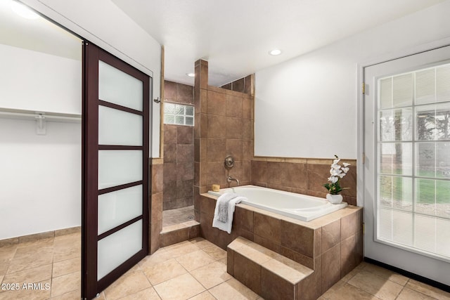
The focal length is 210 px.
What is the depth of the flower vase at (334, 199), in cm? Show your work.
Edges: (326, 197), (342, 198)
Actual span: about 19.7 cm
Span in pixels = sqrt((342 - 326)^2 + (198 - 197)^2) = 16 px
Distance from the camera = focal length * actual span / span in pixels = 210 * 19.7 / 16 = 258.6 cm
